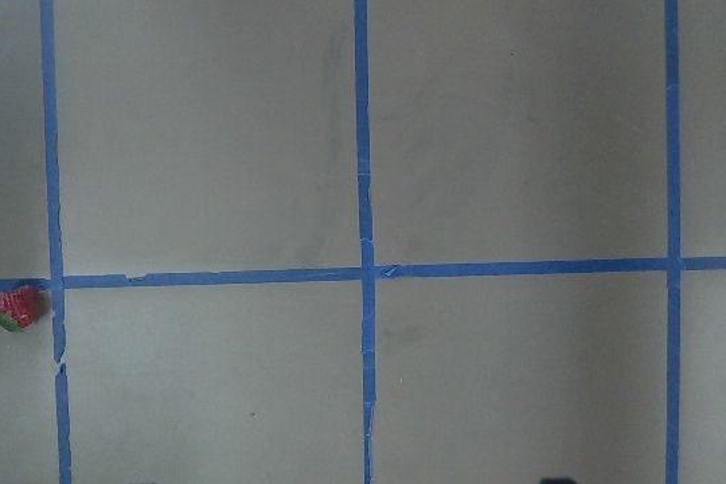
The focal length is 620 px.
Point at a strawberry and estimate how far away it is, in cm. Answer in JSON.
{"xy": [14, 311], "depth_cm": 46.1}
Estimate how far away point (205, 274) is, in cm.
48.7
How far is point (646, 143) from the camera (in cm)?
47.7
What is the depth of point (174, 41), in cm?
47.8
